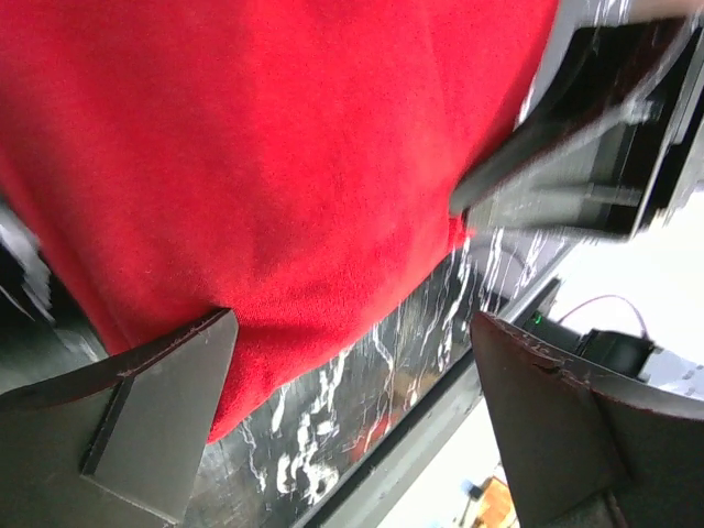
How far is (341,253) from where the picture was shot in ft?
0.582

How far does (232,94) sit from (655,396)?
0.125m

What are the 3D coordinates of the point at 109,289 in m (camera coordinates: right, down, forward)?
(-0.068, 0.006, 0.119)

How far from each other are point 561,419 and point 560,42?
0.281 m

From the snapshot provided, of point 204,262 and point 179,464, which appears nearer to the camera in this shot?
point 179,464

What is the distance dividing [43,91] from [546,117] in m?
0.224

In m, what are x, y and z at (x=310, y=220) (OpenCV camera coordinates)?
(-0.016, -0.018, 0.160)

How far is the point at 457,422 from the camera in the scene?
50.6 centimetres

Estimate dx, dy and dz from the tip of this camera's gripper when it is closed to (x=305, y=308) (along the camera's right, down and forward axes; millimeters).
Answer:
(-17, -3, 22)

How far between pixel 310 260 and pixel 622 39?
193 millimetres

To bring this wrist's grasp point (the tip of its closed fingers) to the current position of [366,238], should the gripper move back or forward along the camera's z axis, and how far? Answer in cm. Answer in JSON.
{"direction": "forward", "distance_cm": 3.8}

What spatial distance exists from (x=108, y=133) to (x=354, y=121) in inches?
3.39

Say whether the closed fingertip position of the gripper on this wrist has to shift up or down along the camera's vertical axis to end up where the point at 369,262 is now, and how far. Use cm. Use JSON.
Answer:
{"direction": "up", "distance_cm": 2.2}

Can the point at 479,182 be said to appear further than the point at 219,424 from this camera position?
Yes

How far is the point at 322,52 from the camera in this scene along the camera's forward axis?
13.9cm

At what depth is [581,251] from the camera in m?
0.646

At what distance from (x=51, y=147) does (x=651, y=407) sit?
0.132 m

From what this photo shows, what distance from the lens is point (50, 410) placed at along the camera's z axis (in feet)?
0.204

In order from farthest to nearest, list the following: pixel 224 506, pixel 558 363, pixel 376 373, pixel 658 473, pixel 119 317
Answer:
1. pixel 376 373
2. pixel 224 506
3. pixel 119 317
4. pixel 558 363
5. pixel 658 473

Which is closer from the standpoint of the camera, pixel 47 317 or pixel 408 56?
pixel 47 317

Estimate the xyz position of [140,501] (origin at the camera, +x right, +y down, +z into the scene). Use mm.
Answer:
(-45, 49, 89)

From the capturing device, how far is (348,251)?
18.0cm

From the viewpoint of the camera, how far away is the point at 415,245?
0.220 m

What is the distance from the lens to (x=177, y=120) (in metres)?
0.115

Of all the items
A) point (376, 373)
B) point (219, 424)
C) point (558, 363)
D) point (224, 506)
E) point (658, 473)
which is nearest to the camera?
point (658, 473)

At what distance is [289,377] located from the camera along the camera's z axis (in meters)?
0.182

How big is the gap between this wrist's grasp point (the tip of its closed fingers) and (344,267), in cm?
3.8
